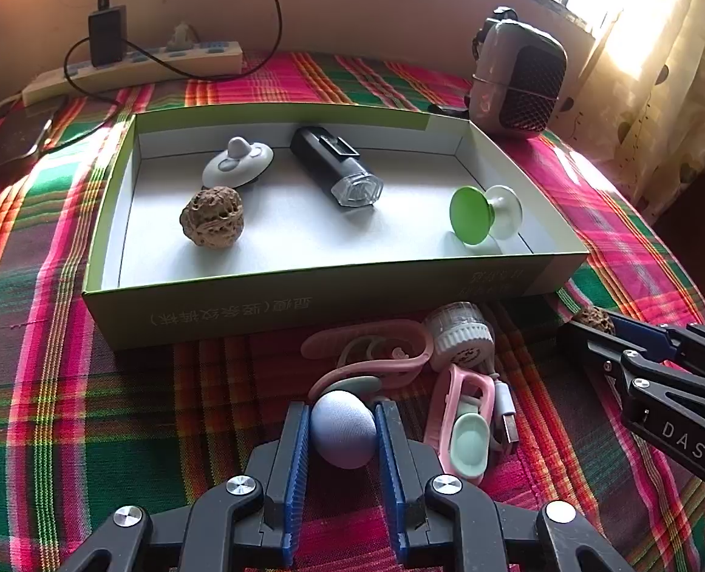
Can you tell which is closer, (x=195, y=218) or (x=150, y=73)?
(x=195, y=218)

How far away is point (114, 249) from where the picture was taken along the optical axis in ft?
0.460

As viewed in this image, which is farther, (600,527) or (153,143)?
(153,143)

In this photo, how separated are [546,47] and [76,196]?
1.387 feet

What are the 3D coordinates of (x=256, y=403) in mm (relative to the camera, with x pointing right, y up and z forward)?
(-34, -42, 126)

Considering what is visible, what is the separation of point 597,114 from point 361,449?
32.60 inches

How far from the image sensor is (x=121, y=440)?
0.341 feet

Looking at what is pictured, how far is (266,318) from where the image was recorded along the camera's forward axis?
0.450ft

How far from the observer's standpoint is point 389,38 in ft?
1.547

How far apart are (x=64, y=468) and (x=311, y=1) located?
1.799 feet

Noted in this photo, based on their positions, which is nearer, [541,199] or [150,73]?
[541,199]

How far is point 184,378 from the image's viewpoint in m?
0.125

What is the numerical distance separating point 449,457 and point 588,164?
1.576 feet

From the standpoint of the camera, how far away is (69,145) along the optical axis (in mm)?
214

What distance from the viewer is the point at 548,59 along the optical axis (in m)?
0.294

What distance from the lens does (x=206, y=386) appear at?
12.5 centimetres

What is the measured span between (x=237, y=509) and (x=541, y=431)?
0.440 ft

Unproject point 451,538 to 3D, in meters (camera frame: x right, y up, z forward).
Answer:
(0.020, -0.049, 0.060)

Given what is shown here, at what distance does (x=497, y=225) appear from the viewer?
0.674ft

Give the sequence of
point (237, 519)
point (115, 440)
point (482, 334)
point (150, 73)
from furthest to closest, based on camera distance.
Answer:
point (150, 73) → point (482, 334) → point (115, 440) → point (237, 519)

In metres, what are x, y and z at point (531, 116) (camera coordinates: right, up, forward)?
(0.193, 0.187, 0.344)

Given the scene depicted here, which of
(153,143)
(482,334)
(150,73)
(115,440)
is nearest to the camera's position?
(115,440)

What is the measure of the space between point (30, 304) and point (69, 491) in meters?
0.092
